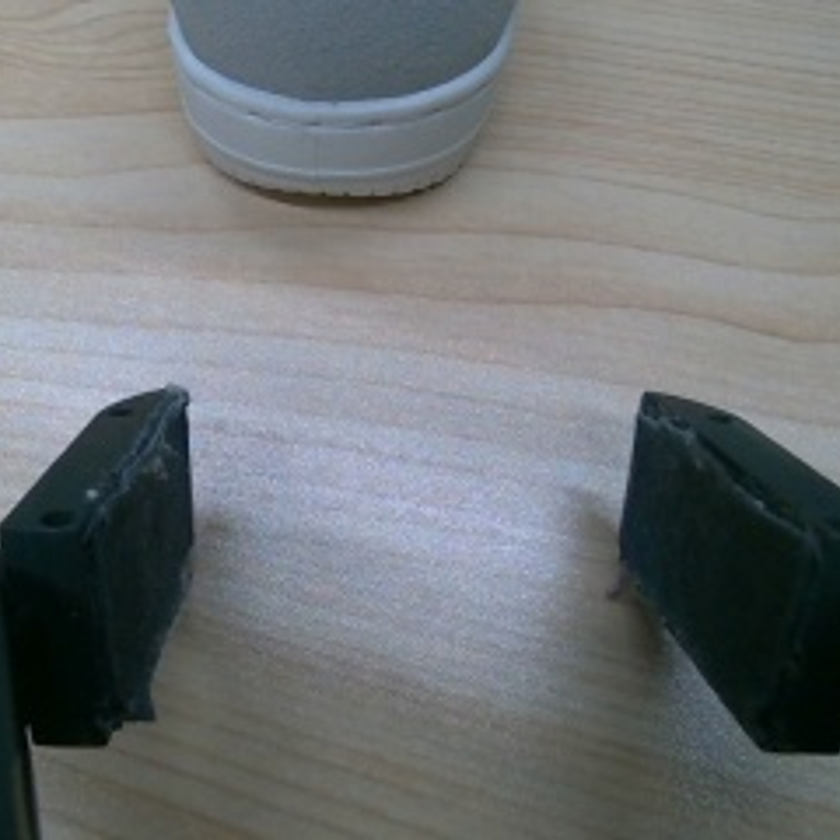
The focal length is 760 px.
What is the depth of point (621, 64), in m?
0.16
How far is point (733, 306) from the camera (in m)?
0.13
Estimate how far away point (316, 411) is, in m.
0.12
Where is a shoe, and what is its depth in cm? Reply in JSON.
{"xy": [337, 89], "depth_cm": 11.6}
